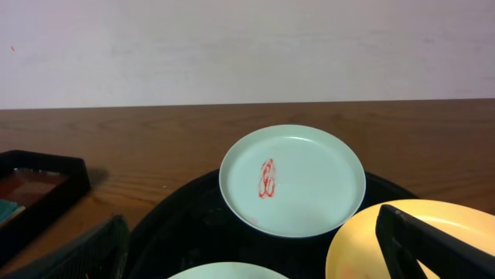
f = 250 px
Q1. From the tray at (186, 225), is the back mint plate at (292, 180) down or up in the frame?
A1. Up.

Q2. Taking the tray at (186, 225) as the fixed target, in which direction, right or left, must the back mint plate at (292, 180) travel within the frame?
A2. Left.

Q3. which way do i move the gripper sideways to get away from the yellow plate at (356, 248)?
A3. Left.

Q4. For the back mint plate at (292, 180) to reach the yellow plate at (356, 248), which vertical direction in the image does it need to move?
A4. Down.

